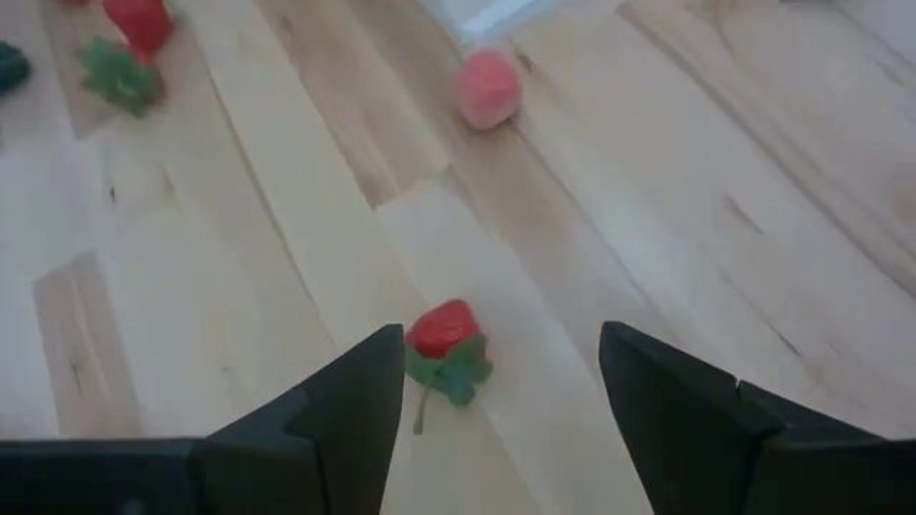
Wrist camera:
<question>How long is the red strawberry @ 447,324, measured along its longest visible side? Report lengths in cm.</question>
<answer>around 2.4 cm</answer>
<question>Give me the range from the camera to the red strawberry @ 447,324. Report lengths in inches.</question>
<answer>around 6.6 in</answer>
